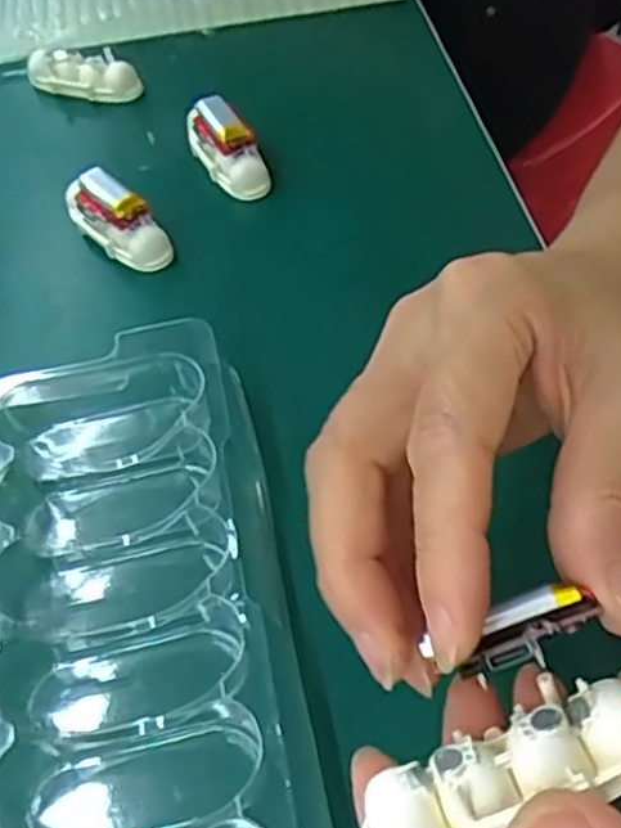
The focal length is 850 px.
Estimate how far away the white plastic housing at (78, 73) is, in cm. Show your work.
Edge pixels: (28, 76), (139, 76)
Real size ≈ 5.7 cm
Apparent size = 139 − 28 = 111 px
Distance from the camera = focal length × real size ÷ apparent size = 850 × 5.7 ÷ 111 = 43.6 cm
